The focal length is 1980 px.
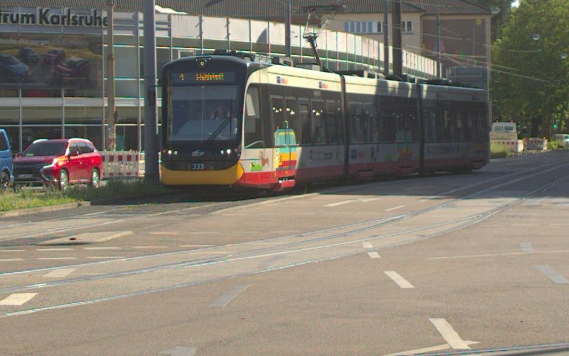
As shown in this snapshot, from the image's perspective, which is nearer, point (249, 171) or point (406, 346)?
point (406, 346)

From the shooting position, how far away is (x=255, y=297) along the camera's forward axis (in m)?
17.4

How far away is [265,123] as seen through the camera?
4700 cm

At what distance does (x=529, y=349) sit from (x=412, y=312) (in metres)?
2.54

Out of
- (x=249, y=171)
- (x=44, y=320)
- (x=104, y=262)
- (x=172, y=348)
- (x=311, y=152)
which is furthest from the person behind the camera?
(x=311, y=152)

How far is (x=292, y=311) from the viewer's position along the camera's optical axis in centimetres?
1596

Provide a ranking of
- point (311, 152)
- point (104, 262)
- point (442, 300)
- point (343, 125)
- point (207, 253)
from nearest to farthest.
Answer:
point (442, 300) < point (104, 262) < point (207, 253) < point (311, 152) < point (343, 125)

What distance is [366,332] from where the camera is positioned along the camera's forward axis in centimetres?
1456

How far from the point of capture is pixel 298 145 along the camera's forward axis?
49.0 m

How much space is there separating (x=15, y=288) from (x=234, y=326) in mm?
4962

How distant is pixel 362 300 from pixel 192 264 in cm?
596

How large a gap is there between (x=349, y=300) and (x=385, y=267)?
4528 mm

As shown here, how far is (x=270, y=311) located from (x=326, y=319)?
73 cm

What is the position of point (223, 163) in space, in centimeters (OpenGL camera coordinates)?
(-142, 33, -4637)

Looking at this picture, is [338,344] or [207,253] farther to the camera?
[207,253]

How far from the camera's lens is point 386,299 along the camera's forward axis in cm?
1687

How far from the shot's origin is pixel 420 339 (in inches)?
559

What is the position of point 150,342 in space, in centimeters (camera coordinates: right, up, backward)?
(-95, -115, -1395)

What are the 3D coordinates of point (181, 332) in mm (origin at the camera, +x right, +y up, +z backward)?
(-752, -1118, -14426)

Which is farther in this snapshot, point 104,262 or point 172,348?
point 104,262

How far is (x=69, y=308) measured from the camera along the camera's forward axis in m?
16.9

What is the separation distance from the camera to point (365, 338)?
14188 millimetres

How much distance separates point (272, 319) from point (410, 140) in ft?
163
